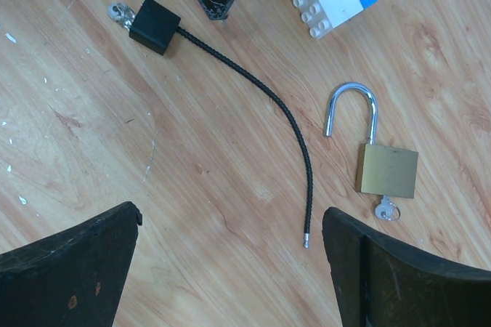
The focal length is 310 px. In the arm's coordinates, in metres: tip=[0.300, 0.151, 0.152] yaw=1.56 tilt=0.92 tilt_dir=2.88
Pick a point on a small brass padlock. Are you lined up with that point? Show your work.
Small brass padlock: pixel (386, 163)
Going straight down, the gripper lands at: (190, 193)
Offset right in the image ≈ 0.199 m
Offset up in the image ≈ 0.027 m
Image right, in the arm's axes = (cos(yaw), sin(yaw)) = (cos(1.56), sin(1.56)) = (0.011, 1.000)
Image up, in the arm's axes = (-sin(yaw), cos(yaw)) = (-1.000, 0.011)
Move = offset right × image right + offset up × image up = 0.199 × (0.011, 1.000) + 0.027 × (-1.000, 0.011) = (-0.025, 0.199) m
New position = tip + move = (0.300, 0.151) + (-0.025, 0.199) = (0.275, 0.350) m
Length of the move = √((-0.025)² + 0.199²) = 0.201 m
Lined up (within 0.02 m)? 0.201 ≥ 0.02, so no
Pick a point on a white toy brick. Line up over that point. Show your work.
White toy brick: pixel (325, 14)
Going straight down, the gripper lands at: (190, 193)
Offset right in the image ≈ 0.116 m
Offset up in the image ≈ 0.159 m
Image right, in the arm's axes = (cos(yaw), sin(yaw)) = (cos(1.56), sin(1.56)) = (0.011, 1.000)
Image up, in the arm's axes = (-sin(yaw), cos(yaw)) = (-1.000, 0.011)
Move = offset right × image right + offset up × image up = 0.116 × (0.011, 1.000) + 0.159 × (-1.000, 0.011) = (-0.158, 0.118) m
New position = tip + move = (0.300, 0.151) + (-0.158, 0.118) = (0.142, 0.269) m
Length of the move = √((-0.158)² + 0.118²) = 0.197 m
Lined up before the move (within 0.02 m)? 0.197 ≥ 0.02, so no
